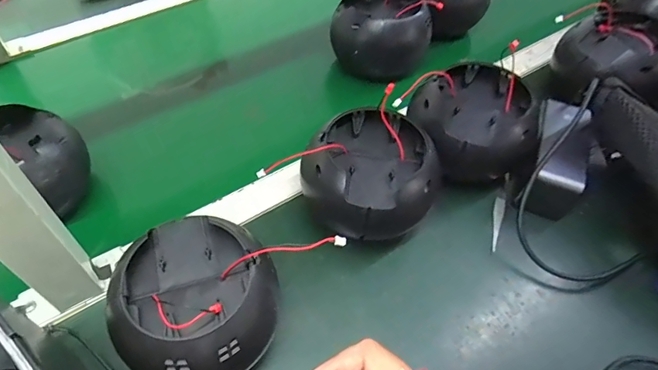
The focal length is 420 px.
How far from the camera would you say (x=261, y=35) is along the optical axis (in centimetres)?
87.7

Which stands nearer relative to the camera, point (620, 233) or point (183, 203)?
point (620, 233)

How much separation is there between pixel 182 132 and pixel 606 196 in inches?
32.78

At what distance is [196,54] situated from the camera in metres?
0.889

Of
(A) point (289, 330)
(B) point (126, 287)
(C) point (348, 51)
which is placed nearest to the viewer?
(B) point (126, 287)

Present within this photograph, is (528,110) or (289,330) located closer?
(289,330)

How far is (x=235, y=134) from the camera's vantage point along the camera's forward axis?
1.022 metres

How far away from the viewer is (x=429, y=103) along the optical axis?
1.462ft

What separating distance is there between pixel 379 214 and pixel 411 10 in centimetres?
31.6

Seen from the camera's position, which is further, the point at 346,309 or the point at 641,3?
the point at 641,3

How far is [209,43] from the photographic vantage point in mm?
874

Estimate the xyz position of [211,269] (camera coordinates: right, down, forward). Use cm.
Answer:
(-9.2, 6.6, 31.4)

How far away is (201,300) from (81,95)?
0.674 metres

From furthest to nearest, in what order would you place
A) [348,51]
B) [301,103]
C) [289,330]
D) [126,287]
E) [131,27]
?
[301,103] > [131,27] > [348,51] > [289,330] > [126,287]

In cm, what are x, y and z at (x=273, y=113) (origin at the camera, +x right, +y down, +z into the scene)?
(-13.6, -17.1, 99.3)

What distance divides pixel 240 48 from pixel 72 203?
59.0 cm

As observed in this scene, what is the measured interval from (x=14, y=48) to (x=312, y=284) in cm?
57.0

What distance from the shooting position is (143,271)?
30.5cm

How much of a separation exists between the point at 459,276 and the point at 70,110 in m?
0.770

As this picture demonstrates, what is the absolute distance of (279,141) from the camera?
1028 millimetres

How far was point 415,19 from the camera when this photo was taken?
535 millimetres

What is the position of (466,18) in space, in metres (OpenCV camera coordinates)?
(0.194, -0.239, 0.632)

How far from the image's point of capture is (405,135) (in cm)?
41.5
